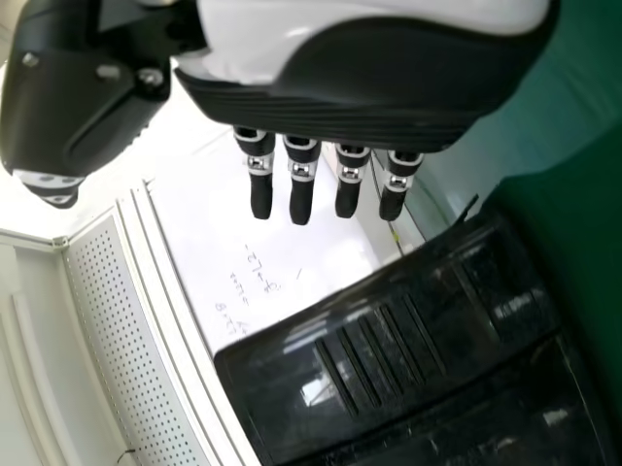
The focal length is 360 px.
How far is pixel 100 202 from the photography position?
0.851 m

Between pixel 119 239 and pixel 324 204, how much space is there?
553 mm

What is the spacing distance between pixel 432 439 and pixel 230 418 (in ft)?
2.212

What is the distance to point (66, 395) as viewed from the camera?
0.692 metres

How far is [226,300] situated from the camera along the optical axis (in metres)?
0.802

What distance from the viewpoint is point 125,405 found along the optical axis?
2.629 ft

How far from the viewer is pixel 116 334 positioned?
0.827m

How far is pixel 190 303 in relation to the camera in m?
0.813

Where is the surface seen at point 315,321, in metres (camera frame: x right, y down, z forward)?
(-0.017, 0.073, 0.276)

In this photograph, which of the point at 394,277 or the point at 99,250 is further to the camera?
the point at 99,250

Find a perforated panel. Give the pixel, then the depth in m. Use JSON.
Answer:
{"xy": [121, 321], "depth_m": 0.827}

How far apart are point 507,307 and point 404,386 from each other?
9.7cm

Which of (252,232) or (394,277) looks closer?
(394,277)

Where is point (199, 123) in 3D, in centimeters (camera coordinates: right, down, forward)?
(-33.3, -25.2, 82.4)

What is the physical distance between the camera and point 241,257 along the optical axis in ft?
2.642

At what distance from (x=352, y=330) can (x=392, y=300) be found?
0.124 feet

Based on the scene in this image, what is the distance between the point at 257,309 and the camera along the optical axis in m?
0.790
